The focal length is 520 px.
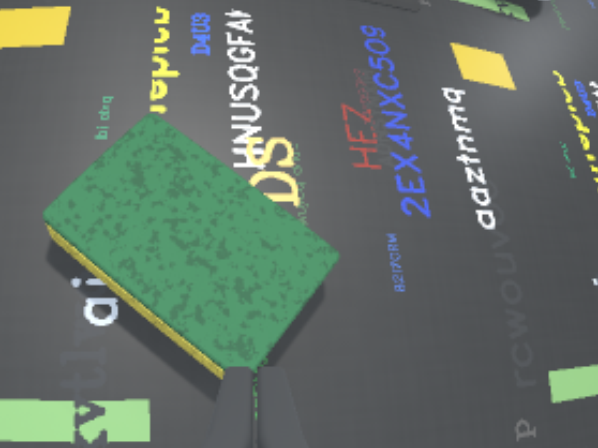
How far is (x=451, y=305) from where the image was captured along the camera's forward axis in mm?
266

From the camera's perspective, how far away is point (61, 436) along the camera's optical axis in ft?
0.62

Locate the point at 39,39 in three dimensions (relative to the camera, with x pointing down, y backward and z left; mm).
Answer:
(-114, -271, 150)

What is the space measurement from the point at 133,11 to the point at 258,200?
16.1 cm

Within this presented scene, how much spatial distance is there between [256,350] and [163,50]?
0.609 feet

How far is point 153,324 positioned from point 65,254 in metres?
0.05

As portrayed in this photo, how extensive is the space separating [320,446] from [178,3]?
0.891ft

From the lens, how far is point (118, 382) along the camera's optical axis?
206 millimetres

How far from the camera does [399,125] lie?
1.013 ft

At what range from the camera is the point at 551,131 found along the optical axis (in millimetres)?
352

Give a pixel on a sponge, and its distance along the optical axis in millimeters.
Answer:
(191, 245), 215 millimeters

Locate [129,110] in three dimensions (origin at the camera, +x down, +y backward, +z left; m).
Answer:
(-0.062, -0.265, 0.089)

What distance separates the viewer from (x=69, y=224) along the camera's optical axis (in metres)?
0.20

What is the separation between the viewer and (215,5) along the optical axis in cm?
31.5

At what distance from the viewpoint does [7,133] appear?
0.24m
